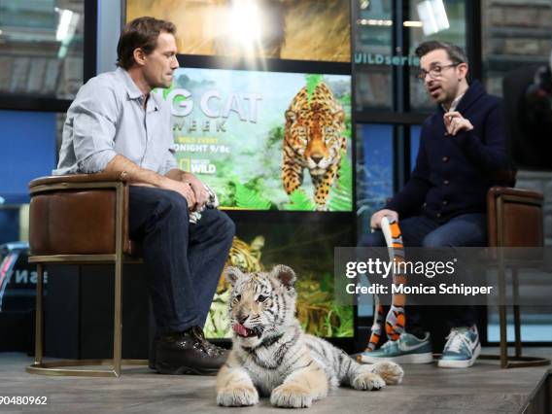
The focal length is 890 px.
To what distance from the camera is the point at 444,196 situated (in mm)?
3976

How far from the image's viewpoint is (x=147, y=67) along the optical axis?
3524 mm

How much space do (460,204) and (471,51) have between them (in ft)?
5.36

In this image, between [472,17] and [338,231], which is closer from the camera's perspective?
[338,231]

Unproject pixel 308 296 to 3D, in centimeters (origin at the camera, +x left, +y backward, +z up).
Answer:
(-16, -444, -45)

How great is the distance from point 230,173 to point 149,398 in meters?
2.00

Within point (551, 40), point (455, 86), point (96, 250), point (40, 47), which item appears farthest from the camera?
point (551, 40)

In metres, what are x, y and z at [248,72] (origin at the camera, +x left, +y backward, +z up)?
(0.14, -4.41, 0.67)

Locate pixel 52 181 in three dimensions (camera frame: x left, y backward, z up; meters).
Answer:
(0.82, -3.29, 0.09)

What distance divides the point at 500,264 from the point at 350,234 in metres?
0.99

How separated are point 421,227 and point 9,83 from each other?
2440 mm

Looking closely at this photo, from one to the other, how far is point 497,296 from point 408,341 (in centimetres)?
52

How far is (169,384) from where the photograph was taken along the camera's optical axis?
114 inches

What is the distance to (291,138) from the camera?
174 inches

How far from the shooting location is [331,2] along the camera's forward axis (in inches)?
178

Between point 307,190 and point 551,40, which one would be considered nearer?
point 307,190

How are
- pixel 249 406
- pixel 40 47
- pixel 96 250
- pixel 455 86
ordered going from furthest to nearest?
pixel 40 47 → pixel 455 86 → pixel 96 250 → pixel 249 406

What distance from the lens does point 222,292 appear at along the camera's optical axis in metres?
4.30

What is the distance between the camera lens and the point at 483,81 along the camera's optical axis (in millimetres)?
5290

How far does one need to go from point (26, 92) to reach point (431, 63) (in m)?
2.24

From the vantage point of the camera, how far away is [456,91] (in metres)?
4.05

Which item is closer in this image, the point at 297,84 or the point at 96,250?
the point at 96,250

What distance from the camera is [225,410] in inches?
87.2
